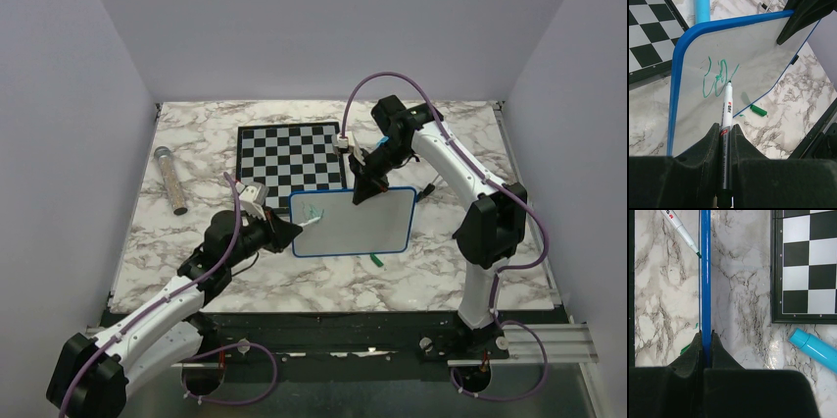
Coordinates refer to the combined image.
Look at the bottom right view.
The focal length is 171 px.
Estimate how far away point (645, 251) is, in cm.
34.3
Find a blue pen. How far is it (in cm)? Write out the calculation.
Location: (820, 353)
Opposite edges: (819, 363), (831, 346)
Apparent size = √((831 − 819)² + (363 − 346)²) = 21 px
Physical size ≈ 3.0 cm
Depth = focal length × physical size / apparent size = 171 × 3.0 / 21 = 24.4 cm
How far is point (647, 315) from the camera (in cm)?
35.4
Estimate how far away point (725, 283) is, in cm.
30.4
